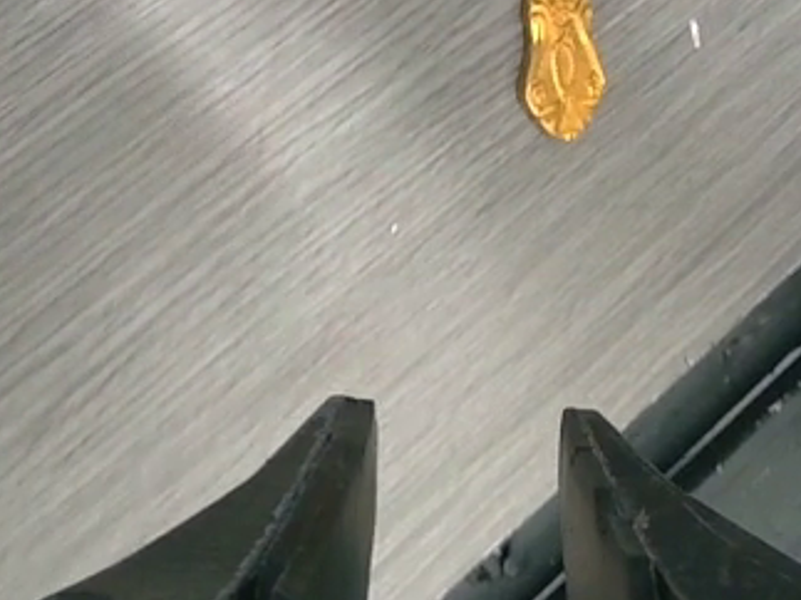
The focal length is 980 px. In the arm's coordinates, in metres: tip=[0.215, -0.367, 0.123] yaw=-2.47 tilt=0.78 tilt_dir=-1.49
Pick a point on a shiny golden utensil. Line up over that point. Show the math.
Shiny golden utensil: pixel (564, 75)
Spot straight below the gripper: (248, 275)
Error right in the image ≈ 0.091 m
Error up in the image ≈ 0.048 m
Image right, in the arm's axes = (cos(yaw), sin(yaw)) = (cos(-2.47), sin(-2.47)) = (-0.783, -0.622)
Image up, in the arm's axes = (-sin(yaw), cos(yaw)) = (0.622, -0.783)
Move = error right * image right + error up * image up = 0.091 * (-0.783, -0.622) + 0.048 * (0.622, -0.783) = (-0.041, -0.094) m
New position = tip + move = (0.215, -0.367) + (-0.041, -0.094) = (0.174, -0.461) m
Length of the move = sqrt((-0.041)^2 + (-0.094)^2) = 0.103 m
Lined up before moving (within 0.02 m)? 0.103 >= 0.02, so no
